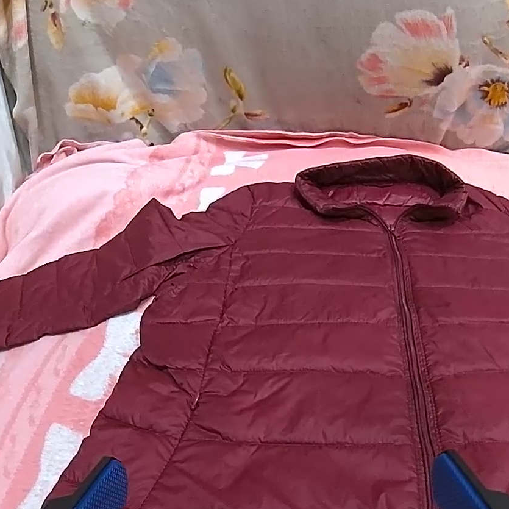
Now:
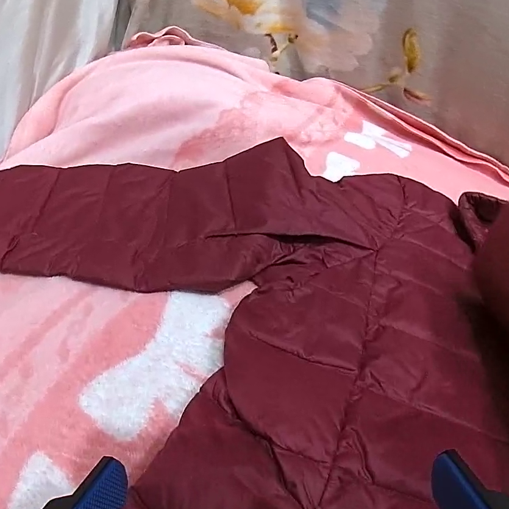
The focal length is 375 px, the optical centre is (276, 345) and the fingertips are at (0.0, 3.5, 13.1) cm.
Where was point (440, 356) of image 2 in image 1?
[280, 290]
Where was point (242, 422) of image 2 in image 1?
[151, 365]
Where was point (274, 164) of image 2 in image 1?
[151, 219]
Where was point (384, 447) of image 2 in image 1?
[235, 350]
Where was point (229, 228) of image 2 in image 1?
[133, 270]
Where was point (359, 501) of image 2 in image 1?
[222, 382]
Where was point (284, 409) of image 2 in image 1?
[173, 351]
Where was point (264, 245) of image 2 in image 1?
[155, 272]
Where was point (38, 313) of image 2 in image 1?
[36, 360]
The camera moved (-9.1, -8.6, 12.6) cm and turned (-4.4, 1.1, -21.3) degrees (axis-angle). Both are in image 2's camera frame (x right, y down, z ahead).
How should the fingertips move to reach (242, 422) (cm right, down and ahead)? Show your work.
Match in image 1: (151, 365)
Lens distortion: small
With the camera's turn undone = (151, 365) rotated by (4.4, -1.1, 21.3) degrees = (149, 288)
Parallax in y = 288 − 422 = -134 px
Pixels from centre = 288 − 345 = -57 px
Depth = (focal length × move down − pixels from centre × move ahead) ÷ parallax = (375 × (-8.6) − (-57) × 12.6) ÷ (-134) = (-3225 − (-718.2)) ÷ (-134) = -2506.8 ÷ (-134) = 18.7 cm
Right of the camera = (x − centre x) × depth ÷ focal length = (242 − 276) × 18.7 ÷ 375 = -1.7 cm
Down from the camera = (y − centre y) × depth ÷ focal length = (422 − 345) × 18.7 ÷ 375 = 3.8 cm
Offset = (right, down, depth) − fingertips = (-1.7, 3.8, 18.7) − (0.0, 3.5, 13.1) = (-1.7, 0.3, 5.6) cm
If I closed now, would that point be between the fingertips? no
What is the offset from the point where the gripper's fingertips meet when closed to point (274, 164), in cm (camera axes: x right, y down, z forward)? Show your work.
Match in image 1: (151, 219)
Lens distortion: too large to triangulate
Estimated depth ≈ 30.1 cm
Right of the camera ≈ -0.2 cm
Down from the camera ≈ -15.8 cm
Offset = (right, down, depth) − fingertips = (-0.2, -15.8, 30.1) − (0.0, 3.5, 13.1) = (-0.2, -19.3, 17.0) cm
If I closed now, would that point be between the fingertips? no
